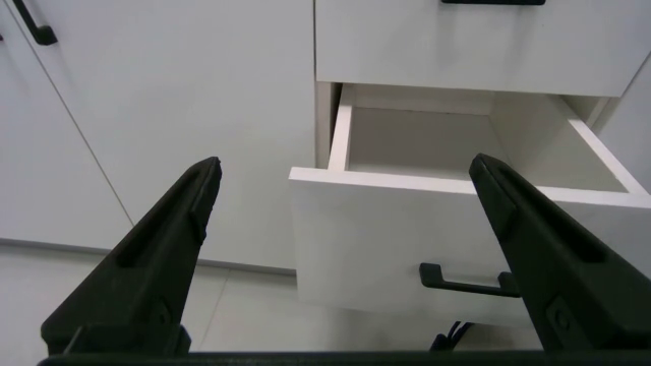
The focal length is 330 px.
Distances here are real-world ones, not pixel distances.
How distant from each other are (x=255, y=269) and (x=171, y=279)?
0.685 metres

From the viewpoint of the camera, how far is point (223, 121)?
463 millimetres

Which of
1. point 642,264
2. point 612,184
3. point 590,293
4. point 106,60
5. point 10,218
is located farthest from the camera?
point 10,218

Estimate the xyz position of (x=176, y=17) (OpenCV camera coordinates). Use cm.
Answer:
(-17.3, -19.7, 38.0)

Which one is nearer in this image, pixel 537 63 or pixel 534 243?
pixel 534 243

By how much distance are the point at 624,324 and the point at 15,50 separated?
2.067 feet

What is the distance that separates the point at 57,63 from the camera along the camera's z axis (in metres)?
0.436

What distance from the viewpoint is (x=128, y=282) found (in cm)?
7.3

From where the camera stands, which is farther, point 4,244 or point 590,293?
point 4,244

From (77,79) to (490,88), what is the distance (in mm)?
542

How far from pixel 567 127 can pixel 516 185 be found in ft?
1.343

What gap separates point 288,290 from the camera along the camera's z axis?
2.327 feet

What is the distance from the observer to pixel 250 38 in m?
0.386

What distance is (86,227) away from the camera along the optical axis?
26.05 inches

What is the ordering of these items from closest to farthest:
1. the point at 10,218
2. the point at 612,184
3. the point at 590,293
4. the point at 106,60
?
1. the point at 590,293
2. the point at 612,184
3. the point at 106,60
4. the point at 10,218

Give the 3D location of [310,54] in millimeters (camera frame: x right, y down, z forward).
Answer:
(-17, -157, 390)

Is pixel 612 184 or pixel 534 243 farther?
pixel 612 184

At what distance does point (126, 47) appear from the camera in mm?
410

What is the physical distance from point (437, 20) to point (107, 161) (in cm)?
53.2

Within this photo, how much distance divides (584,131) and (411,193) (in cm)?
28.7

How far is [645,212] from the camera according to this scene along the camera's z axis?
0.260 metres

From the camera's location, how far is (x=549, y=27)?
34.7cm

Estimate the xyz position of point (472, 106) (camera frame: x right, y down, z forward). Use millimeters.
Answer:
(296, -163, 661)
